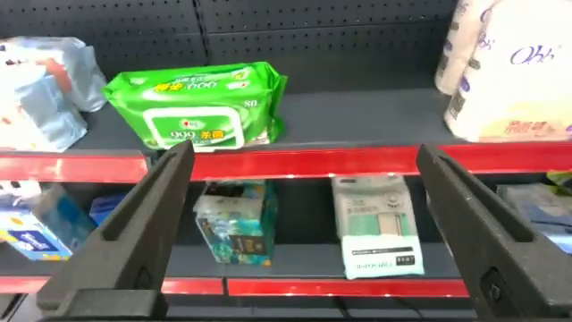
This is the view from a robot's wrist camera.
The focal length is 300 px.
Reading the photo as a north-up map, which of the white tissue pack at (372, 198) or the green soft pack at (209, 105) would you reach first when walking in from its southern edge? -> The white tissue pack.
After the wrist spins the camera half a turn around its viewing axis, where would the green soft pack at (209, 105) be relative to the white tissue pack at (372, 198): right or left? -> Right.
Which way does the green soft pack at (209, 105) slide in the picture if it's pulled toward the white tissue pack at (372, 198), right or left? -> Right.
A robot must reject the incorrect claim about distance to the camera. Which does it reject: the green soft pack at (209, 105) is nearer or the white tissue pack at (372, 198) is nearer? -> The white tissue pack is nearer.
